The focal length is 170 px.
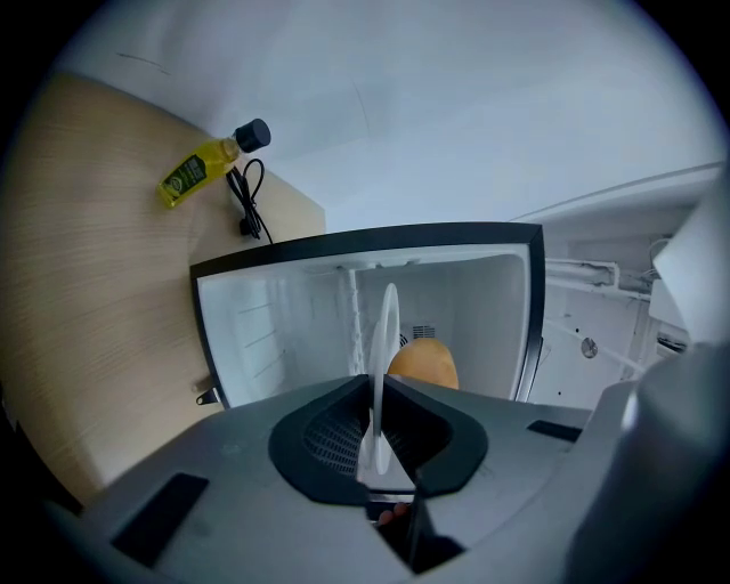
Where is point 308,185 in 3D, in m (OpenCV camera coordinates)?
(-0.204, -0.368, 0.525)

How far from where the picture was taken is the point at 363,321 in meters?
0.363

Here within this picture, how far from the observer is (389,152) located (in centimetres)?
38.8

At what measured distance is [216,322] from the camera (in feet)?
0.676

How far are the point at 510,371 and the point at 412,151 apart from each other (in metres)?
0.528

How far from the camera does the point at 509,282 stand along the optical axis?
15.4cm

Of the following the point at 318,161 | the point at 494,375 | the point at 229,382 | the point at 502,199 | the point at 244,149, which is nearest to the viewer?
the point at 244,149

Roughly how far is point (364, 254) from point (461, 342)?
0.274 meters

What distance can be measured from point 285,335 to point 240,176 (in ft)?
1.165

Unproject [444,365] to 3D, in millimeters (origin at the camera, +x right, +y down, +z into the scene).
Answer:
(63, 62, 129)

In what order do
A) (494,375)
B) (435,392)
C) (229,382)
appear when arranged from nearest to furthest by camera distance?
(435,392) → (494,375) → (229,382)

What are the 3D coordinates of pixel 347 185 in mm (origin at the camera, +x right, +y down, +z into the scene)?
(-74, -390, 572)

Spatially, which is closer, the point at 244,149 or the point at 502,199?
the point at 244,149

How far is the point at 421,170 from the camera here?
0.494m

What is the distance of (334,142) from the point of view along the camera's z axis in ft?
1.074

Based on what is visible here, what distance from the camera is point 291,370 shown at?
0.377 m

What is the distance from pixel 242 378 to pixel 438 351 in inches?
12.10

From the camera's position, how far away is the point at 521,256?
0.136 meters

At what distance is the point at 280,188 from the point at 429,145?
0.436 meters

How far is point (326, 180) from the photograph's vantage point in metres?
0.517

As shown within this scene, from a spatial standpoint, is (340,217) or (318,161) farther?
(340,217)

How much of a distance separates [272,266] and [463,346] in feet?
1.111

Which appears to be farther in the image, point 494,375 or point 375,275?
point 375,275
